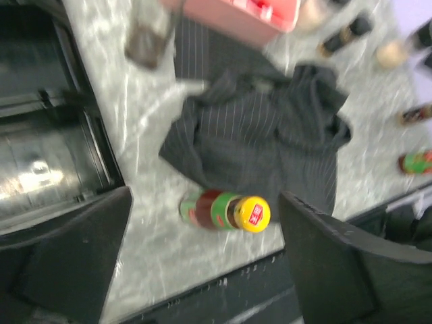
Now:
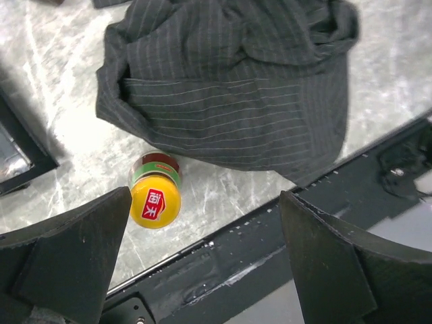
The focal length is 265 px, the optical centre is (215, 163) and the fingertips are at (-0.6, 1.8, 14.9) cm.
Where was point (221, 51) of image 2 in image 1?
[263, 128]
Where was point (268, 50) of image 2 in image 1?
[294, 135]
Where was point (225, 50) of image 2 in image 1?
[266, 128]
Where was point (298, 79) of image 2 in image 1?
[307, 160]
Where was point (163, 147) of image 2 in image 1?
[209, 189]
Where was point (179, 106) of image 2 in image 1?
[229, 161]
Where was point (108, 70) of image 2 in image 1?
[185, 124]
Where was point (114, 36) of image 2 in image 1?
[191, 102]
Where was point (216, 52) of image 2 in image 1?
[260, 128]
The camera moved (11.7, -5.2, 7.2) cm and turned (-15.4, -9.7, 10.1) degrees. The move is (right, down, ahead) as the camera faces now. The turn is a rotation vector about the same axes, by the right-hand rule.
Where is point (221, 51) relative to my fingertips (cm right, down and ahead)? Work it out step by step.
Same point in image 1: (263, 128)
Lens distortion: small
Corrected for the turn = (263, 128) rotated by (15.4, 9.7, -10.1) degrees = (303, 34)
Shift in x = 303 - 221 = 82 px
Pixels from centre = 303 - 215 = 88 px
Depth = (focal length · move right - pixels from centre · move ahead) / shift = (265 · 11.7 - 88 · 7.2) / 82 = (3100.5 - 633.6) / 82 = 2466.9 / 82 = 30.1 cm
Right of the camera = (x - centre x) · depth / focal length = (221 - 215) · 30.1 / 265 = 0.7 cm
Down from the camera = (y - centre y) · depth / focal length = (51 - 163) · 30.1 / 265 = -12.7 cm
Offset = (right, down, depth) - fingertips = (0.7, -12.7, 30.1) - (-0.6, 1.8, 14.9) = (1.3, -14.5, 15.2) cm
If I closed now, would that point be between the fingertips? no
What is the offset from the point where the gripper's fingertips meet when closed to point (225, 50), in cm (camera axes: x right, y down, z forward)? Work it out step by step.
Same point in image 1: (266, 128)
Lens distortion: small
Corrected for the turn = (266, 128) rotated by (15.4, 9.7, -10.1) degrees = (306, 33)
Shift in x = 306 - 225 = 81 px
Pixels from centre = 306 - 215 = 91 px
Depth = (focal length · move right - pixels from centre · move ahead) / shift = (265 · 11.7 - 91 · 7.2) / 81 = (3100.5 - 655.2) / 81 = 2445.3 / 81 = 30.2 cm
Right of the camera = (x - centre x) · depth / focal length = (225 - 215) · 30.2 / 265 = 1.1 cm
Down from the camera = (y - centre y) · depth / focal length = (50 - 163) · 30.2 / 265 = -12.9 cm
Offset = (right, down, depth) - fingertips = (1.1, -12.9, 30.2) - (-0.6, 1.8, 14.9) = (1.7, -14.7, 15.3) cm
If I closed now, would that point be between the fingertips? no
